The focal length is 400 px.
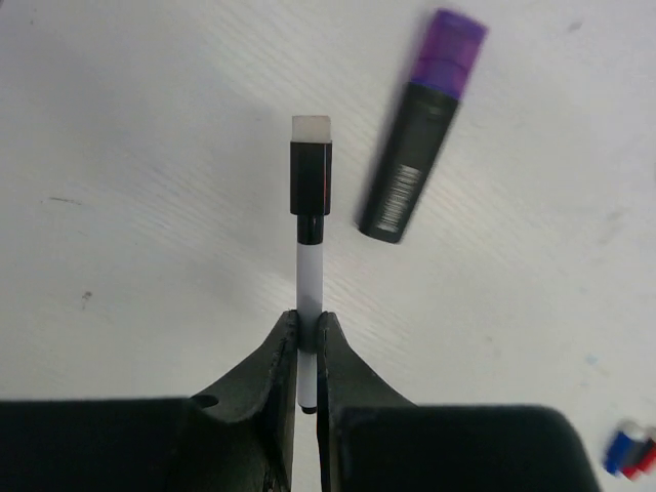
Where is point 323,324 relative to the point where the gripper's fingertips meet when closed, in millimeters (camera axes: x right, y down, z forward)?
(5, -1, -21)

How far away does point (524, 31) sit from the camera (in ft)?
0.595

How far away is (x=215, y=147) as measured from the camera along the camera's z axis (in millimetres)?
185

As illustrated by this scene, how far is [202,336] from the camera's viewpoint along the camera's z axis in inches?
8.52

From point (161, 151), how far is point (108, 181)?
2.9 centimetres

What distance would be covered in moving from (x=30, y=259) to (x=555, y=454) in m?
0.232

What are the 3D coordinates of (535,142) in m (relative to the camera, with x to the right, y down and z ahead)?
(0.101, -0.054, 0.200)

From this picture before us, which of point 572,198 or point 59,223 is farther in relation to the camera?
point 572,198

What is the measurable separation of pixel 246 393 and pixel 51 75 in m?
0.172

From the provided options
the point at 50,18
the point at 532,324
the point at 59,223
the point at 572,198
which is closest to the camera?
the point at 50,18

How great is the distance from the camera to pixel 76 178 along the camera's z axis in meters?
0.183

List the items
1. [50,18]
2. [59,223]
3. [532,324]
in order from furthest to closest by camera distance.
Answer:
1. [532,324]
2. [59,223]
3. [50,18]

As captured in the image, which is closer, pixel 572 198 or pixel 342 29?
pixel 342 29

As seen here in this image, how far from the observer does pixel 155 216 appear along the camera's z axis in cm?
19.3

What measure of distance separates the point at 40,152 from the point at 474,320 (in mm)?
236

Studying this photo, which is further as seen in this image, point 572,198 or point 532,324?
point 532,324

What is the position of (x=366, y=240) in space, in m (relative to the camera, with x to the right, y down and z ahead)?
(0.017, -0.005, 0.209)

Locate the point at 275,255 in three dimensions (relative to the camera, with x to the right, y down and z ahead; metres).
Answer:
(-0.031, 0.003, 0.206)

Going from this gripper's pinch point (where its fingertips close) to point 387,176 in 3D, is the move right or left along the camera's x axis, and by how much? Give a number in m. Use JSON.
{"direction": "right", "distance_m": 0.033}

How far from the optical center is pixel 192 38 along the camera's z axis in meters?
0.169

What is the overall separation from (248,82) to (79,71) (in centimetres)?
7.1

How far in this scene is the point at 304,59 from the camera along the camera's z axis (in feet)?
0.577

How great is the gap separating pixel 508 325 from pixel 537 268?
0.038 meters

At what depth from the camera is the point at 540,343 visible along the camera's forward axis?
0.243m

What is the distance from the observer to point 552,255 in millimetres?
223

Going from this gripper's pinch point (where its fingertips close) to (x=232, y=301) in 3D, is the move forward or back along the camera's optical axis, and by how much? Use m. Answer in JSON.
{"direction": "forward", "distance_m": 0.064}

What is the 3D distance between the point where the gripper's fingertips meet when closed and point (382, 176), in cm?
7.8
